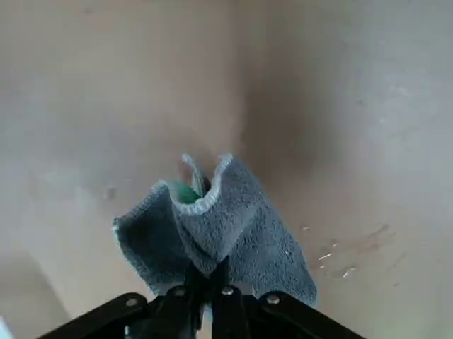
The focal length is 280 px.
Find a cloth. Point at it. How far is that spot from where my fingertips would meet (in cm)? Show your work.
Where the fingertips would meet: pixel (212, 266), depth ≈ 15.6 cm
Cloth: pixel (170, 231), depth ≈ 17.2 cm
Ahead = object depth - fingertip depth = 17.2 - 15.6 = 1.6 cm
Right of the fingertips ≈ -2.7 cm
Down from the fingertips ≈ -1.6 cm
Straight-line distance = √(ahead² + right² + down²) = √(1.6² + (-2.7)² + (-1.6)²) = 3.5 cm
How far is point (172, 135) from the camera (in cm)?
25.6
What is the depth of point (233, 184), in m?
0.168
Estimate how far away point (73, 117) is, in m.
0.241
